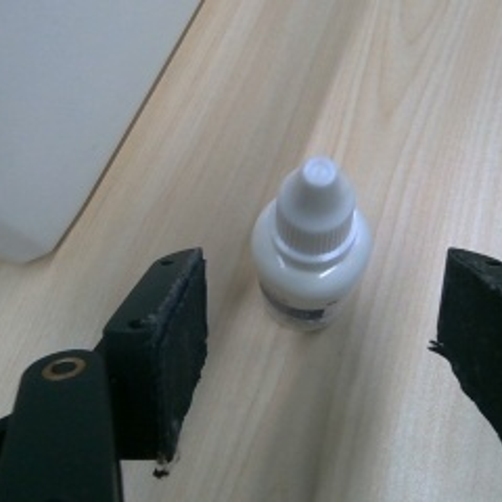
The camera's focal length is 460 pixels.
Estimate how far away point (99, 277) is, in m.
0.164
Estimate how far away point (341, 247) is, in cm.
10.2
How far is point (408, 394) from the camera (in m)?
0.153
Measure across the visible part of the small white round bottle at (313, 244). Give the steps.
True size ≈ 2.9 cm
Edges: (262, 211), (360, 275)
Apparent size = √((360 - 262)² + (275 - 211)²) = 117 px
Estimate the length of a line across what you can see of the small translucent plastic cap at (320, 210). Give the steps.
True size ≈ 1.6 cm
Edges: (277, 210), (354, 210)
Apparent size = 354 - 277 = 77 px
